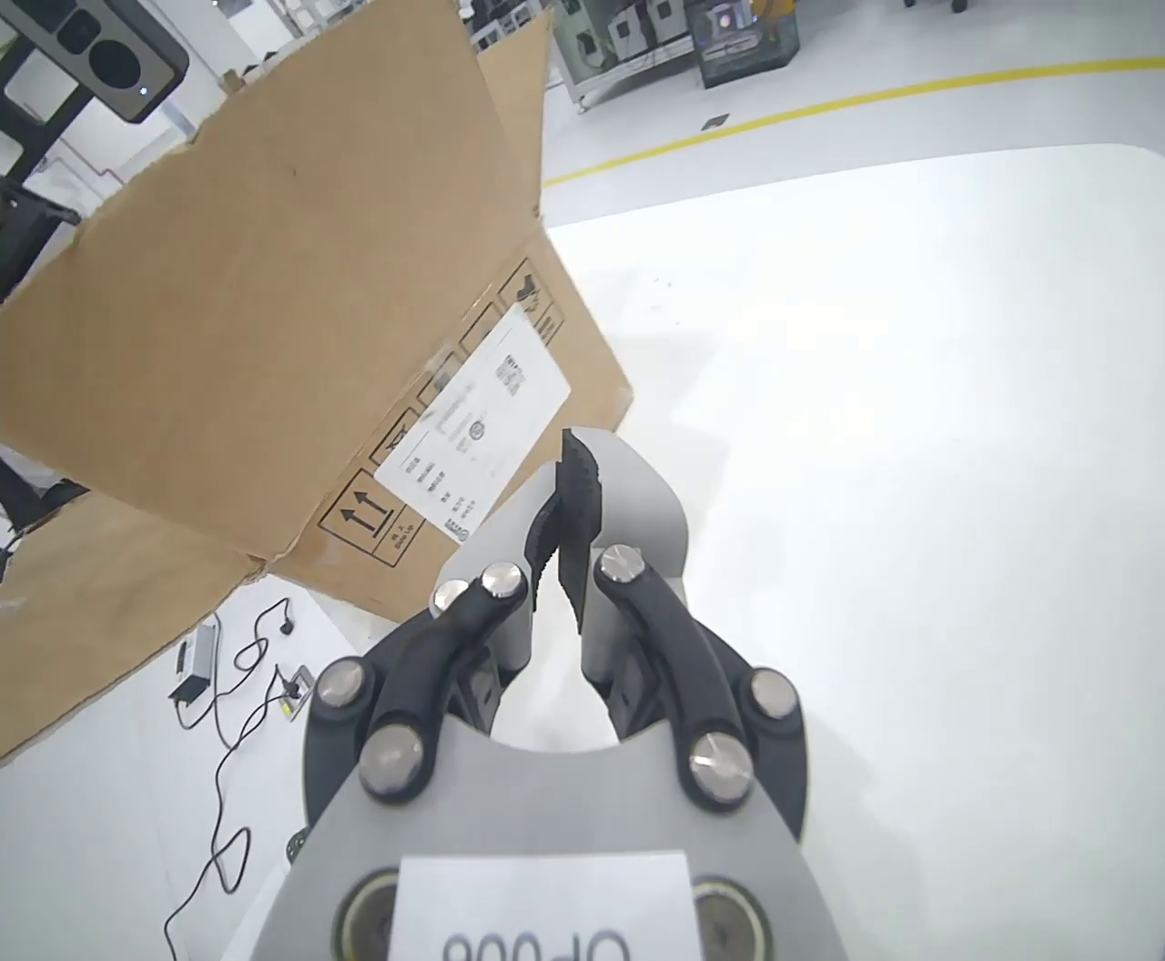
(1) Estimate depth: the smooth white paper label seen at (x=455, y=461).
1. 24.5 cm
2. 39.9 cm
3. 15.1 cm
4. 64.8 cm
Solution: 1. 24.5 cm
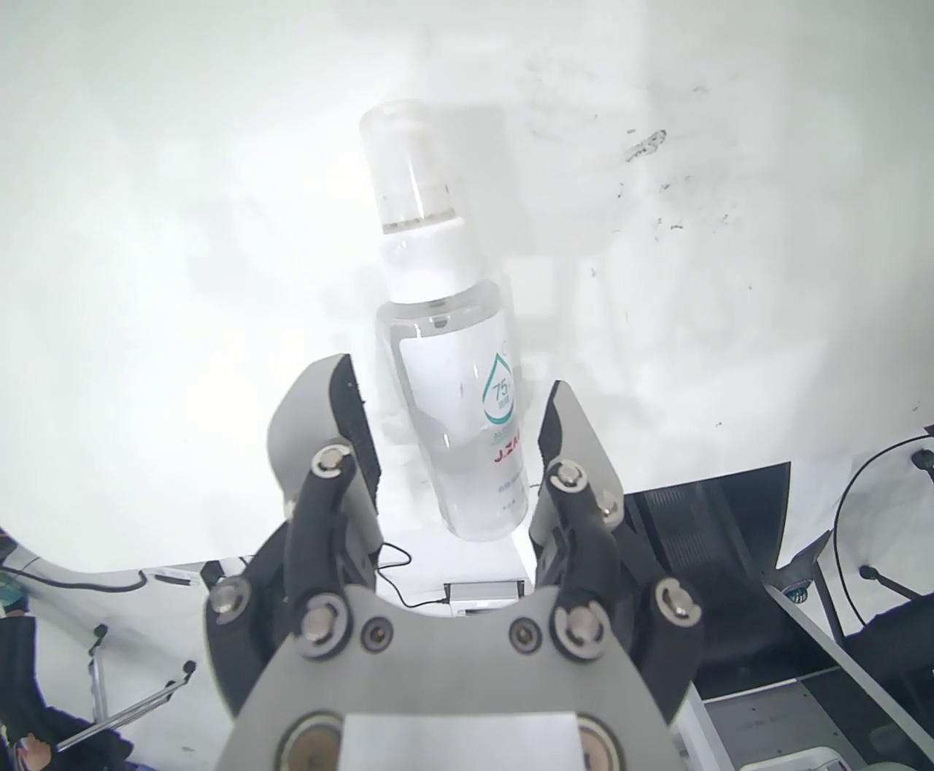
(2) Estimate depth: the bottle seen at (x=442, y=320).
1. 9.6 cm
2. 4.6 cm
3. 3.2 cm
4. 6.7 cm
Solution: 1. 9.6 cm
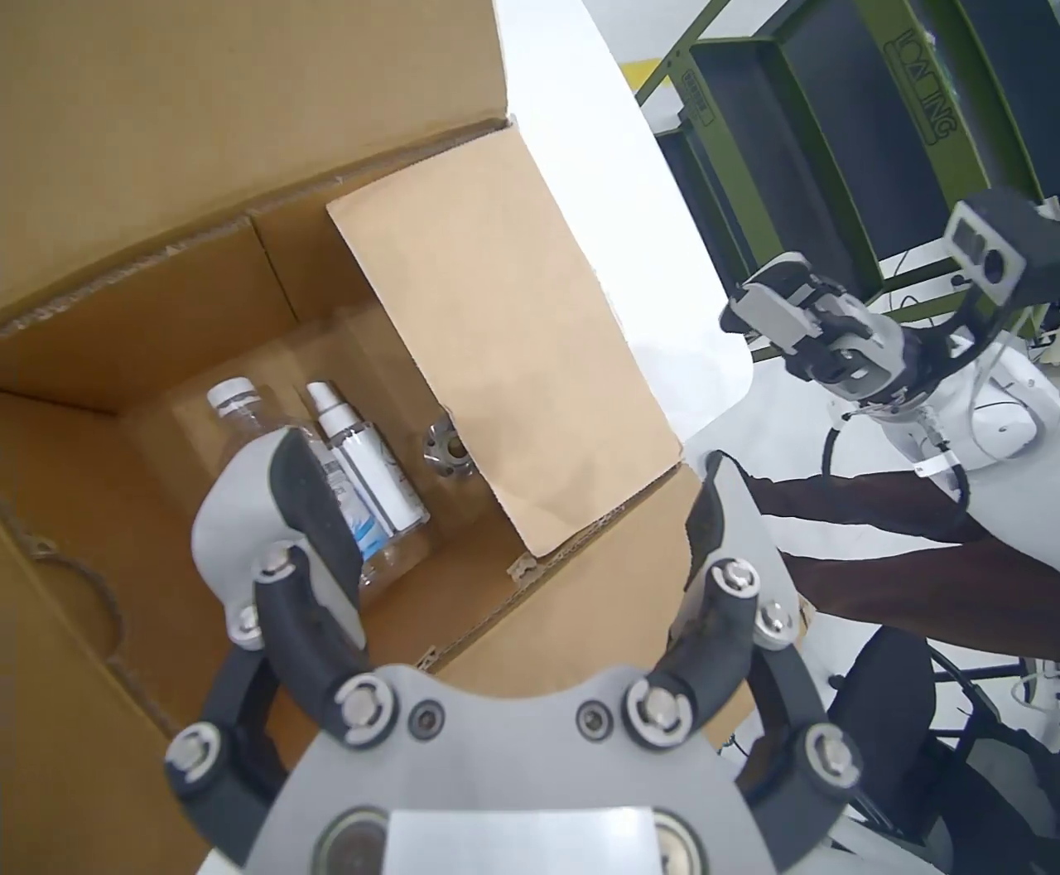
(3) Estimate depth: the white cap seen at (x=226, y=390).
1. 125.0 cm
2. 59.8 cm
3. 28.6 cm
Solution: 3. 28.6 cm
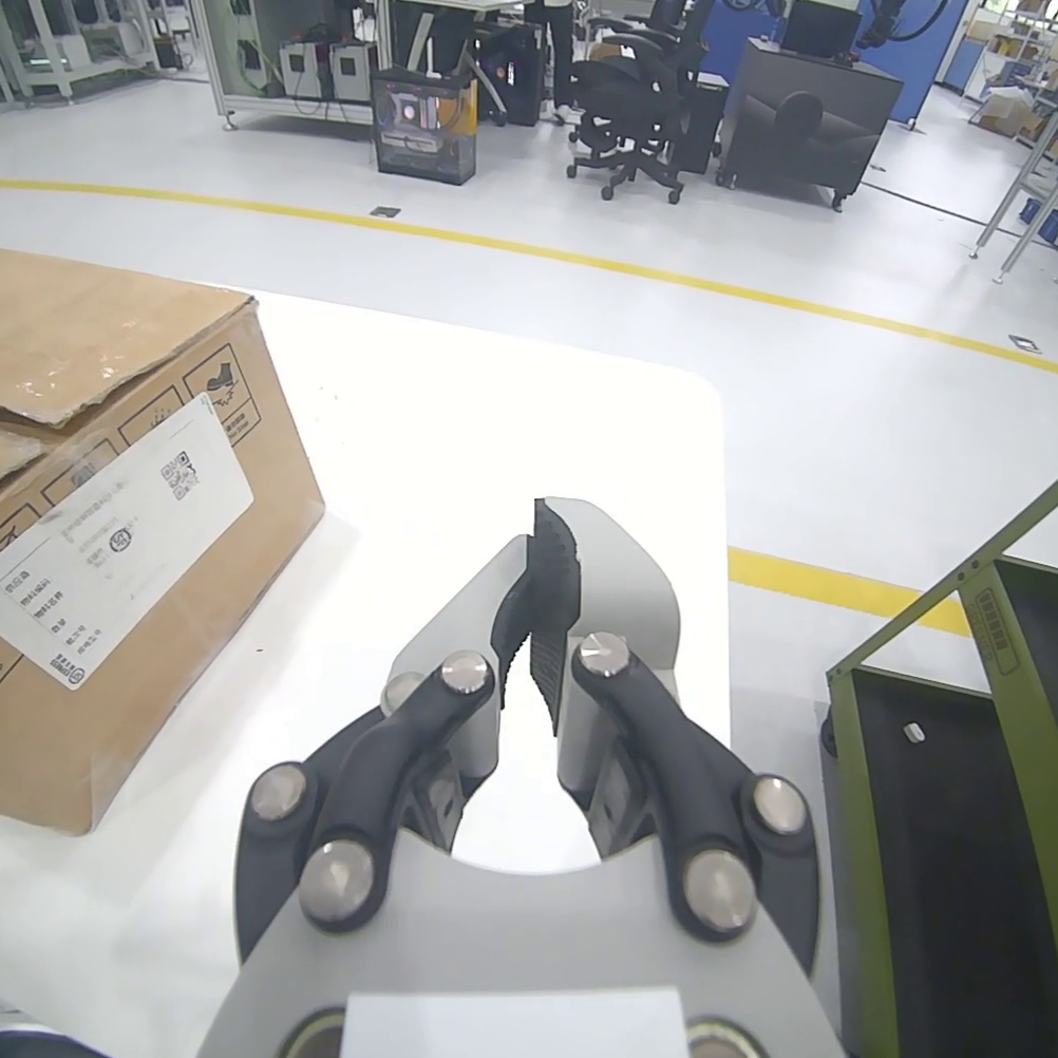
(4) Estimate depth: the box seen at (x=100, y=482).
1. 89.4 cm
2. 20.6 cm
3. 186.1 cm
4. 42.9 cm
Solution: 2. 20.6 cm
